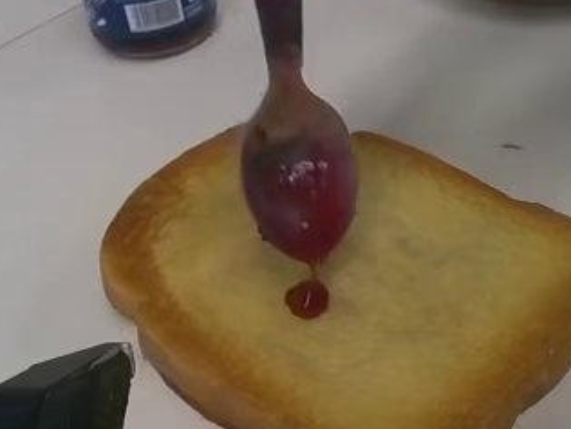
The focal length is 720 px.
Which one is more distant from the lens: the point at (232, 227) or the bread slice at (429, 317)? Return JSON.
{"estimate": "point at (232, 227)"}
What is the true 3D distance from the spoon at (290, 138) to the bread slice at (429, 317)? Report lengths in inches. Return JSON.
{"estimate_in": 2.4}
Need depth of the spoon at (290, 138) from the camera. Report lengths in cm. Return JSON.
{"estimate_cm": 16.3}
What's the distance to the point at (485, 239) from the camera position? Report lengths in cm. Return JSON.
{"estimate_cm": 20.2}
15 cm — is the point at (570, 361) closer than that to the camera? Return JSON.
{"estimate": false}
